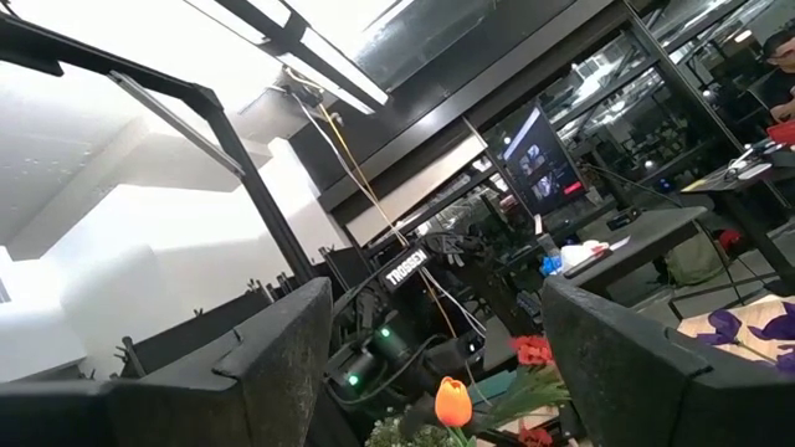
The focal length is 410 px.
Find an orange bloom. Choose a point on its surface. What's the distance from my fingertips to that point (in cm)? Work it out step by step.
Where the fingertips would meet: at (444, 292), depth ≈ 10.9 cm
Orange bloom: at (454, 404), depth ≈ 52.6 cm
Forward = object depth - fingertip depth = 52.6 - 10.9 = 41.7 cm
Right of the fingertips ≈ 5.3 cm
Down from the fingertips ≈ 21.8 cm
Total distance = √(forward² + right² + down²) = √(41.7² + 5.3² + 21.8²) = 47.4 cm
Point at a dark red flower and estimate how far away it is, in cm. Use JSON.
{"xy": [531, 347], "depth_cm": 74.7}
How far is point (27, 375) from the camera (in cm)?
260.7
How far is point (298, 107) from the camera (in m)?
3.526
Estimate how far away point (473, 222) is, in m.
3.580
